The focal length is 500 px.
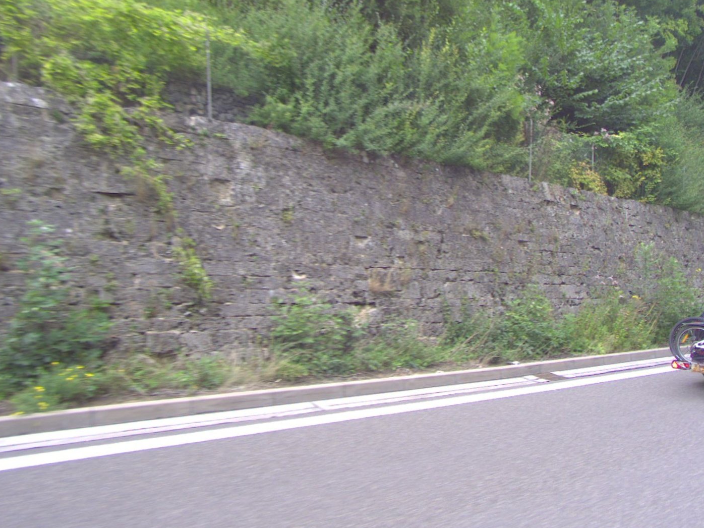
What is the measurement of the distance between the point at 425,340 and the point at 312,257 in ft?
8.00

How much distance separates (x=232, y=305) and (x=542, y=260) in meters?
7.35

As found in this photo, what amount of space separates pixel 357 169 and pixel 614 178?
915 cm

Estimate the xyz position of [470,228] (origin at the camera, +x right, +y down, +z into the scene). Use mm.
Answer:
(2401, -687, 10174)

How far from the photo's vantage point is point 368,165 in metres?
9.22

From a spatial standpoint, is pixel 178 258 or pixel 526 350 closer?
pixel 178 258

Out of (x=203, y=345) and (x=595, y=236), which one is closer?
(x=203, y=345)

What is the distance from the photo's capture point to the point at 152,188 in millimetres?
6928

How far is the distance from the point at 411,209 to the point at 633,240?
7.90 m

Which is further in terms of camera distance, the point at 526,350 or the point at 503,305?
the point at 503,305

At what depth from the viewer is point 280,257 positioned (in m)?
7.73

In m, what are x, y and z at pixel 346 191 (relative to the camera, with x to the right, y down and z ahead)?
(-0.10, -1.21, 8.76)

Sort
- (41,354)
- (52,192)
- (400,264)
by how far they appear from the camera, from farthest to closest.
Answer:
(400,264)
(52,192)
(41,354)

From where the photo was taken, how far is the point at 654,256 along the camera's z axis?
555 inches

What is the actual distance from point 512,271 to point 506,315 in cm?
124

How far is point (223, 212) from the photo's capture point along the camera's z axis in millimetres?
7428

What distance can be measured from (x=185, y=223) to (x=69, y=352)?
222cm

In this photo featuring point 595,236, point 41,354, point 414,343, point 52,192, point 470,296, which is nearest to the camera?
point 41,354

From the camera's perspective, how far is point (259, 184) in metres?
7.86

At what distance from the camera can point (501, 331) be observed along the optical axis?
30.7ft

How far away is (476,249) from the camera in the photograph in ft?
33.0

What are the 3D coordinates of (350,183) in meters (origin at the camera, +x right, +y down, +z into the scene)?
(-0.03, -1.37, 8.86)

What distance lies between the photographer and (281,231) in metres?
7.85
